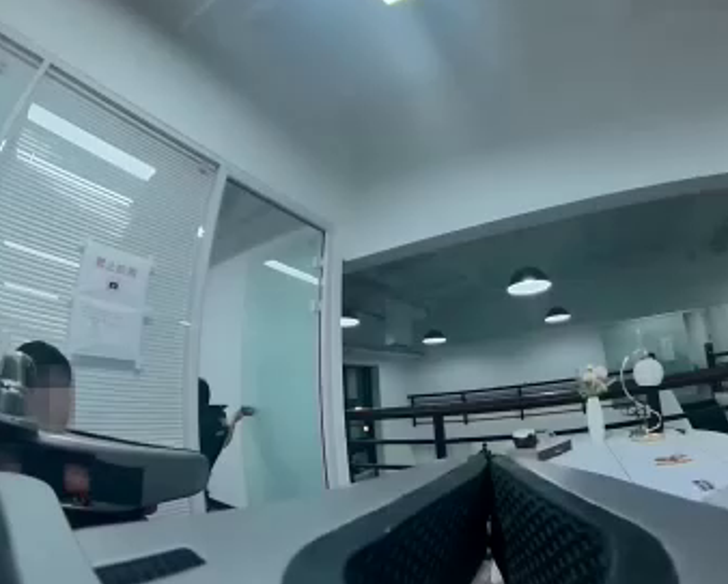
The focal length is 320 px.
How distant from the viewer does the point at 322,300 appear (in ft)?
8.090

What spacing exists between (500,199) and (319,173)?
4.894 feet

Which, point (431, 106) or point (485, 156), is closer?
point (485, 156)

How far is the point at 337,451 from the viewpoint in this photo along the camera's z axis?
2.192 meters

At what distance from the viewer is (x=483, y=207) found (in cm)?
206.9

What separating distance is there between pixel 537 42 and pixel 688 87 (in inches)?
49.94

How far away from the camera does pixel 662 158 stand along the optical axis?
1.348 metres

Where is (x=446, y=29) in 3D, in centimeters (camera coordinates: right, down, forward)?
(47.6, -207.5, 214.6)

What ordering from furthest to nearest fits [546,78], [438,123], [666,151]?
[438,123] > [546,78] > [666,151]

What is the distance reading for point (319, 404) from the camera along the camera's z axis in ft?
7.442

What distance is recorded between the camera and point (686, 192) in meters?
1.312

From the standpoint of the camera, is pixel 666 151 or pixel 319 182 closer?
pixel 666 151

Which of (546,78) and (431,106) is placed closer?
(546,78)

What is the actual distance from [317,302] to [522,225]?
1.549 metres

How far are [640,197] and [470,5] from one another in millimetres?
1922

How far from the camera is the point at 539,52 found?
6.822ft

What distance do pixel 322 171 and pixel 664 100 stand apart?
2.682m

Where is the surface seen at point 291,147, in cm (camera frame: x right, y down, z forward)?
(-59.9, -109.4, 254.9)

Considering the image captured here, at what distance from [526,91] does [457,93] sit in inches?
24.42

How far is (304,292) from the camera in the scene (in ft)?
8.484

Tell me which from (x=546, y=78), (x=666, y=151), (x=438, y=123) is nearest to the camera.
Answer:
(x=666, y=151)

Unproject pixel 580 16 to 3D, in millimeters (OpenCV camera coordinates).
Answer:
(1454, -2249, 1725)

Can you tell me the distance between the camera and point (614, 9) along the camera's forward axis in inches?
61.89
